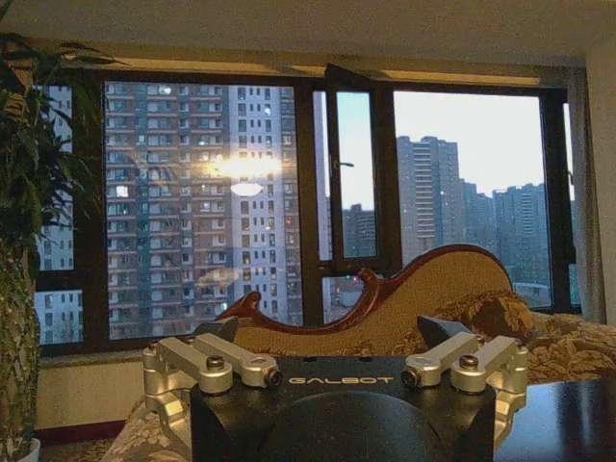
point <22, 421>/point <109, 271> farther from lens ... point <109, 271>
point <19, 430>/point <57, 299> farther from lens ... point <57, 299>
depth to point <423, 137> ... 2.41 metres
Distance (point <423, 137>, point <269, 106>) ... 0.98 metres
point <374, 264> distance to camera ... 2.31 metres
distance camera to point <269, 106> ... 2.24 metres
